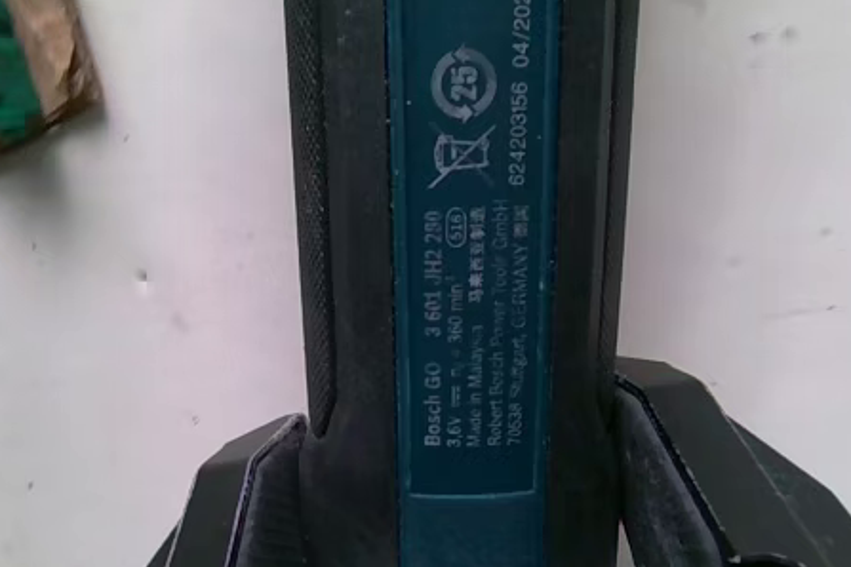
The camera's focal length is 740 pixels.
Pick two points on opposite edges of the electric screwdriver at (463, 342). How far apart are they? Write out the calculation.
Real size: about 3.3 cm
Opposite edges: (307, 342), (615, 342)
Size in pixels = 615 - 307 = 308 px
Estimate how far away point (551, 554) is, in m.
0.08
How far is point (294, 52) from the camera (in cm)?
7.3
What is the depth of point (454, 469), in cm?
7.7
